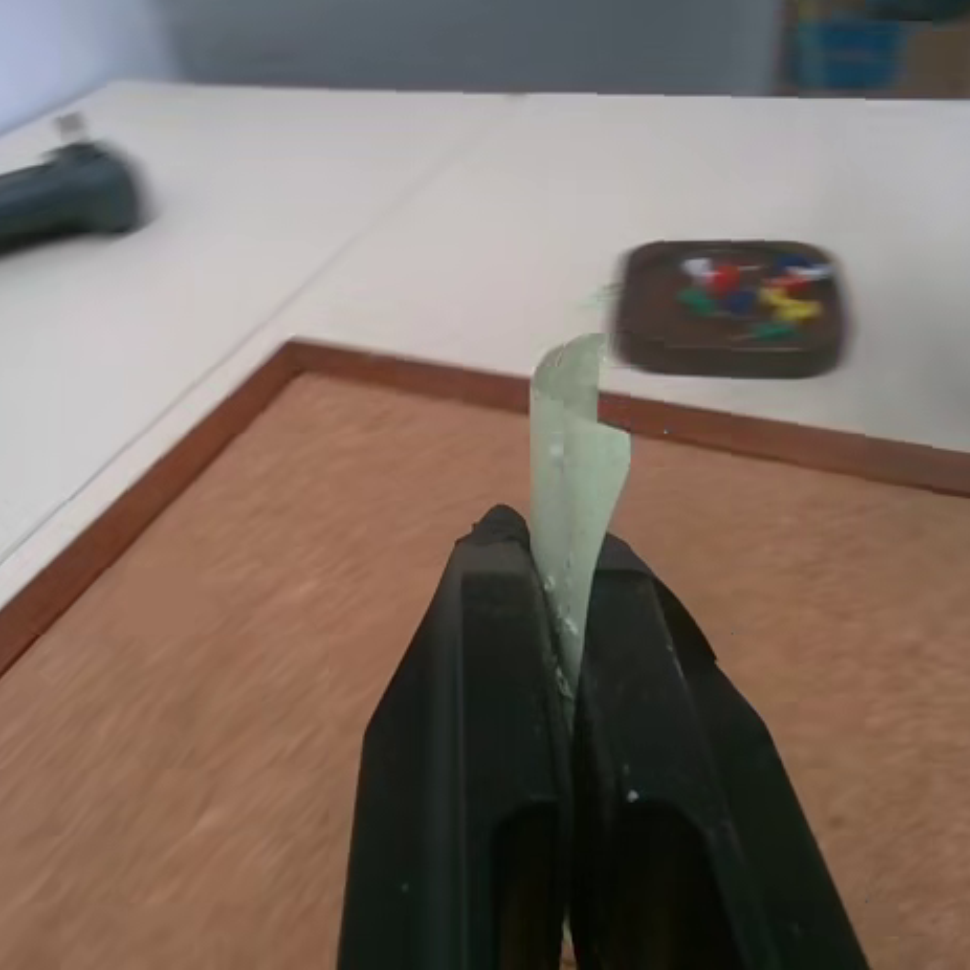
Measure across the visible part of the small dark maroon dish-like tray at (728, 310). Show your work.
Actual size ≈ 8.7 cm
Edge pixels: (614, 310), (845, 310)
Size in the image = 845 − 614 = 231 px
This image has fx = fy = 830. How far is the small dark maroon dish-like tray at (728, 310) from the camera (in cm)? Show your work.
Depth = focal length × actual size / size in the image = 830 × 8.7 / 231 = 31.3 cm
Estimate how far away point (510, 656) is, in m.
0.066
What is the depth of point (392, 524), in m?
0.249
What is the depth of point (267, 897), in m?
0.168
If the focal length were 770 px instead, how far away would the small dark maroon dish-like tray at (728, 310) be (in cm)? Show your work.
Depth = focal length × actual size / size in the image = 770 × 8.7 / 231 = 29.0 cm
